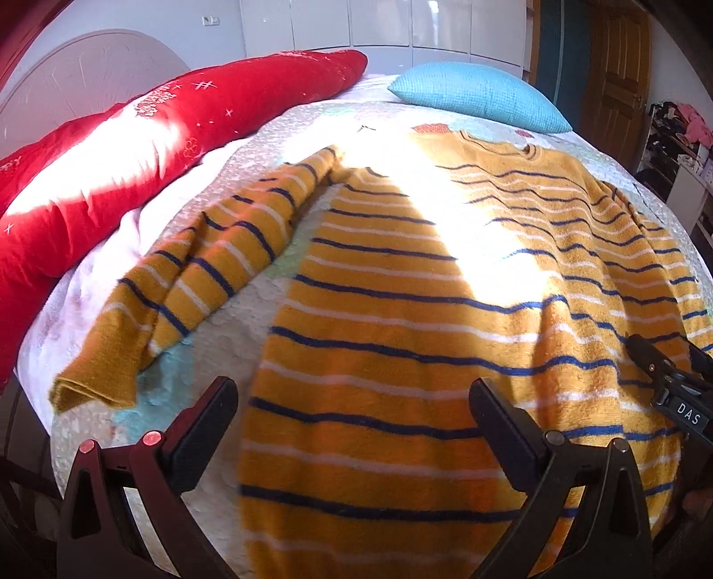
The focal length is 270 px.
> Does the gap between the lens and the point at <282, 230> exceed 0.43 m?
No
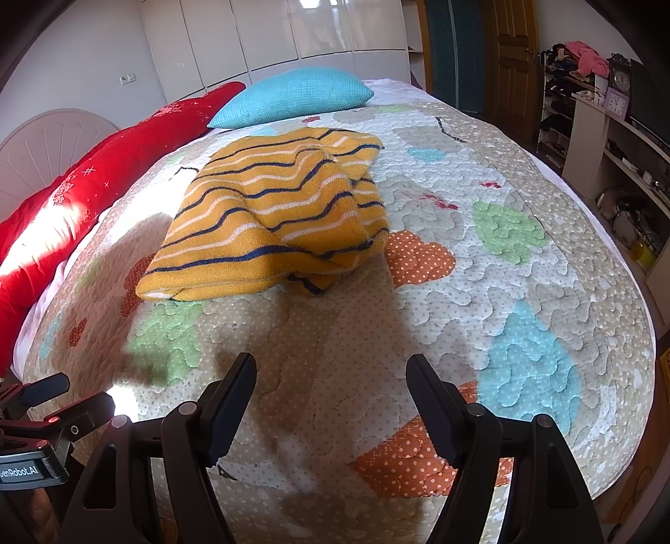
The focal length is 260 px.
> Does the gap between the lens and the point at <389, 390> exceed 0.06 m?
Yes
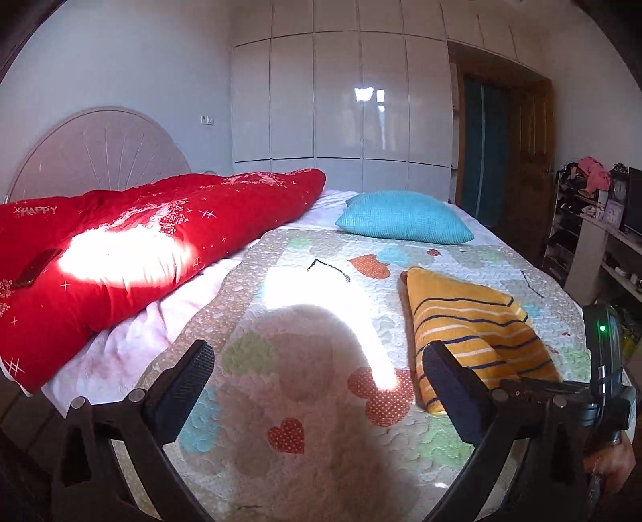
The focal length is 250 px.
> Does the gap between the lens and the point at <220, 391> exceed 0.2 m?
Yes
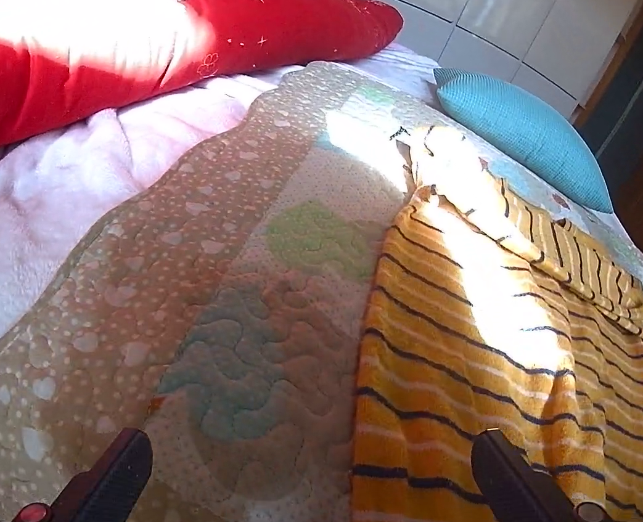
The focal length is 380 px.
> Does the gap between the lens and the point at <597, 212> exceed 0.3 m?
Yes
